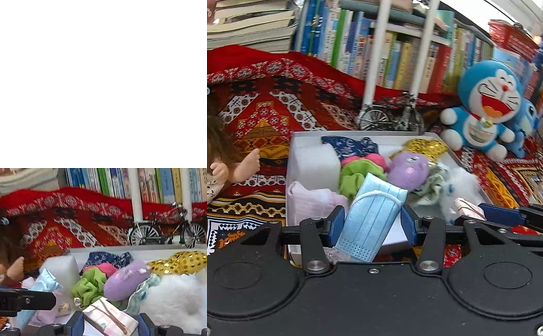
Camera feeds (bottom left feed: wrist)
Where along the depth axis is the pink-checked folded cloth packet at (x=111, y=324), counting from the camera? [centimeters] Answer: 13.4 centimeters
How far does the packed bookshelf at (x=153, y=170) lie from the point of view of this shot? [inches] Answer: 16.4 inches
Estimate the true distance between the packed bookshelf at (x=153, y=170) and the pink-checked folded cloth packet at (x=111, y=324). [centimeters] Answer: 38.3 centimeters
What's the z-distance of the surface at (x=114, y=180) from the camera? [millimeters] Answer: 441 millimeters
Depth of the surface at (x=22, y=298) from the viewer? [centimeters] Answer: 14.9 centimeters
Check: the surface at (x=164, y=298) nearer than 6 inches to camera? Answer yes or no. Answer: no
